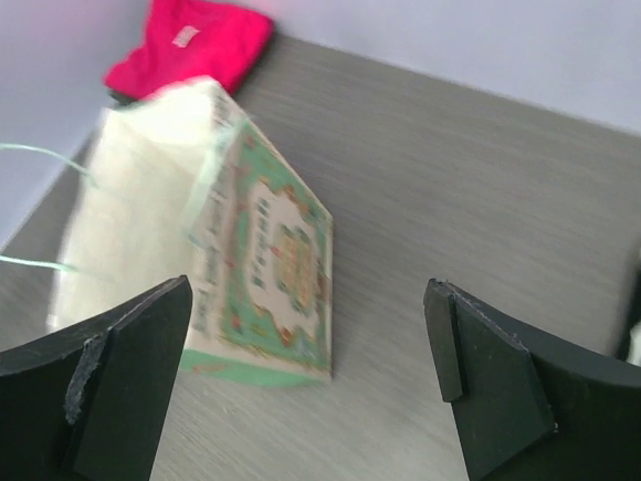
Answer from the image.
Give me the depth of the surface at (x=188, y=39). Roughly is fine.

0.72 m

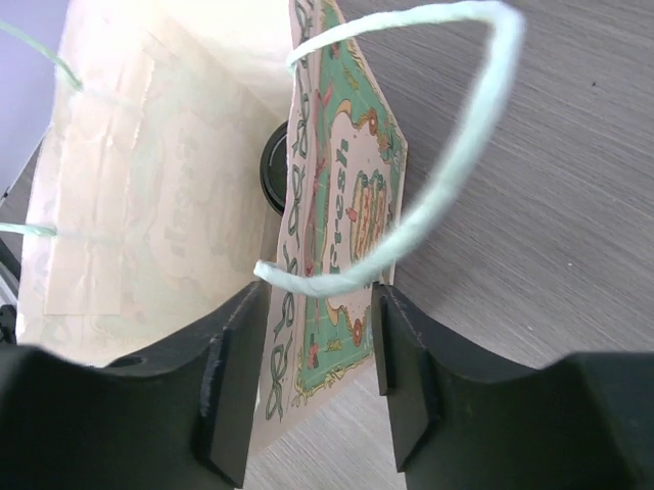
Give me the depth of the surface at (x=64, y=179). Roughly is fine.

0.24 m

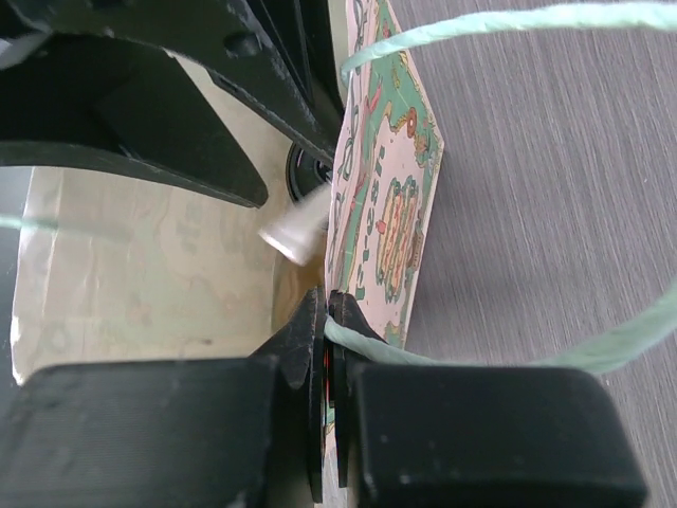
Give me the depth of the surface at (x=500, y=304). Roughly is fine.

0.37 m

